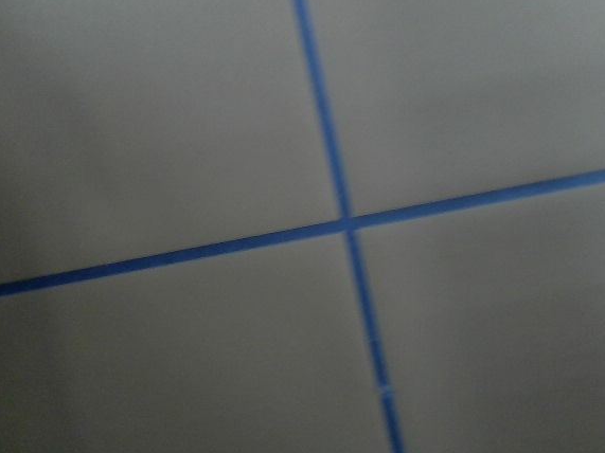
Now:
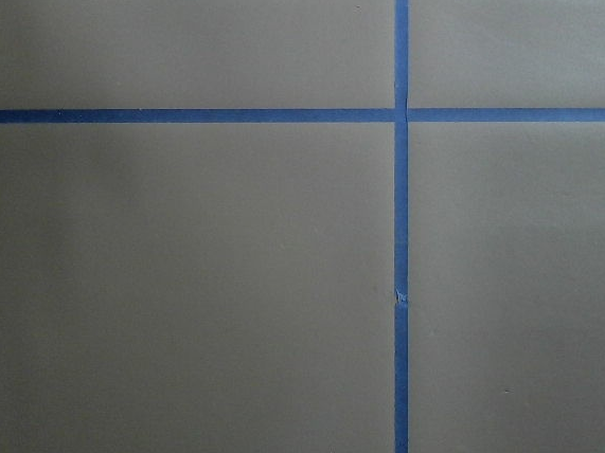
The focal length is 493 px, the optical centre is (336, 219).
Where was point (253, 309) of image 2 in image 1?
[249, 422]
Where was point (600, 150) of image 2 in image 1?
[544, 221]
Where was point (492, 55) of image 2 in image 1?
[423, 151]
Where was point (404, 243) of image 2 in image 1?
[373, 341]
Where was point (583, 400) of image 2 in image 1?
[566, 450]
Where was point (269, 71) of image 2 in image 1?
[216, 207]
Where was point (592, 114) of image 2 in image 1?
[531, 188]
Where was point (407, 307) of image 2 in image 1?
[390, 396]
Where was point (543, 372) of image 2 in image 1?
[524, 431]
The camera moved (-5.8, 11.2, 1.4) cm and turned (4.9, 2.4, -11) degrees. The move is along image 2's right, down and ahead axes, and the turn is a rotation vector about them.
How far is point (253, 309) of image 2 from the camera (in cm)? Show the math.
Same point in image 1: (249, 422)
Lens distortion: small
With the camera's turn undone = (249, 422) rotated by (-4.9, -2.4, 11) degrees = (181, 452)
Parallax in y = 452 - 309 = 143 px
Pixels from centre = 452 - 219 = 233 px
Depth = (focal length × move down - pixels from centre × move ahead) / parallax = (493 × 11.2 - 233 × 1.4) / 143 = (5521.6 - 326.2) / 143 = 5195.4 / 143 = 36.3 cm
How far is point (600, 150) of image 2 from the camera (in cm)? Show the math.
Same point in image 1: (544, 221)
Lens distortion: small
With the camera's turn undone = (544, 221) rotated by (-4.9, -2.4, 11) degrees = (513, 300)
Parallax in y = 300 - 150 = 150 px
Pixels from centre = 300 - 219 = 81 px
Depth = (focal length × move down - pixels from centre × move ahead) / parallax = (493 × 11.2 - 81 × 1.4) / 150 = (5521.6 - 113.4) / 150 = 5408.2 / 150 = 36.1 cm
